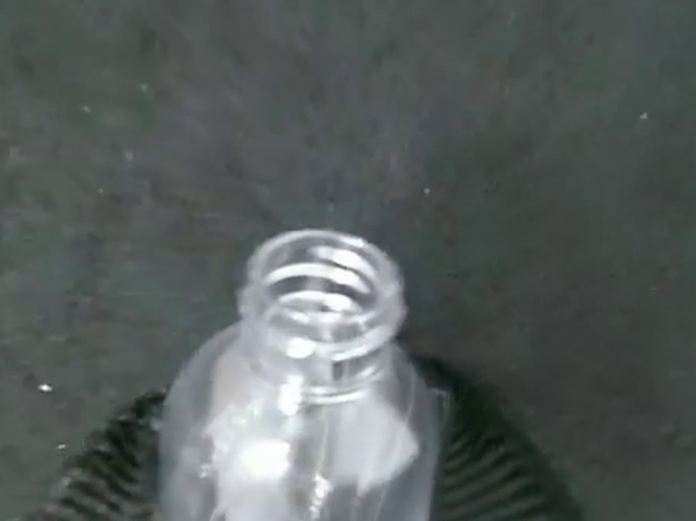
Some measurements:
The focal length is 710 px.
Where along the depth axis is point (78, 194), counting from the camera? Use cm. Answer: 13.0
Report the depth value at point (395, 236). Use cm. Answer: 13.7
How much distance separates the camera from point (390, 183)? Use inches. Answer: 5.2
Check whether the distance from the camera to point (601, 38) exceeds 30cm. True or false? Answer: False.
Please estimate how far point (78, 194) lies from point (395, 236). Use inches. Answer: 2.3
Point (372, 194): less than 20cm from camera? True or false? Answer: True.
